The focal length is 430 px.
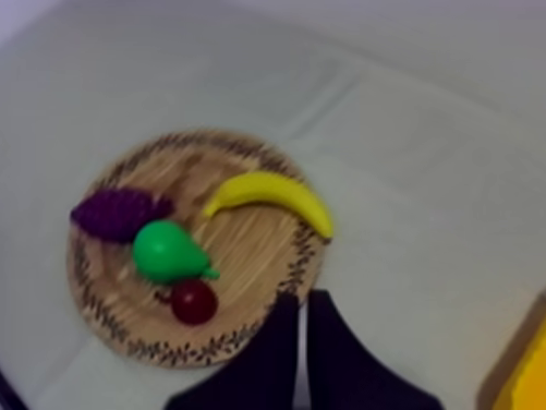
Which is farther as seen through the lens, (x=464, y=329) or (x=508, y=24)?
(x=508, y=24)

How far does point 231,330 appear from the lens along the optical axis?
0.406m

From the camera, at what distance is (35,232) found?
19.11 inches

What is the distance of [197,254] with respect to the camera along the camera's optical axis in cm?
42.6

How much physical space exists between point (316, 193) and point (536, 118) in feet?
1.137

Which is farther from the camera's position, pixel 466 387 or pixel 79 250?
pixel 79 250

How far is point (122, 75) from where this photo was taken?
622mm

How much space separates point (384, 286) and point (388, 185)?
0.419 ft

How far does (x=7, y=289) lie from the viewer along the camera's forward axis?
44.7 centimetres

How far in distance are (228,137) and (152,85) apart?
0.173 m

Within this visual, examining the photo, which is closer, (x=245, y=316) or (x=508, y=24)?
(x=245, y=316)

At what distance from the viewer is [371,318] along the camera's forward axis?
0.413 metres

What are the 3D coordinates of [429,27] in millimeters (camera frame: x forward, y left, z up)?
(549, -224, 261)

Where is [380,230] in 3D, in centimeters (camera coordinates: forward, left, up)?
(46.4, -12.0, -2.9)

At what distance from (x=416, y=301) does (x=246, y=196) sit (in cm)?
21.6

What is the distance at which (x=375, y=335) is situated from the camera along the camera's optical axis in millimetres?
404

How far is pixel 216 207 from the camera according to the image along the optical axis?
479mm

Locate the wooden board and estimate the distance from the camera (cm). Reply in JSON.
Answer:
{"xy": [116, 317], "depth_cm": 41.9}
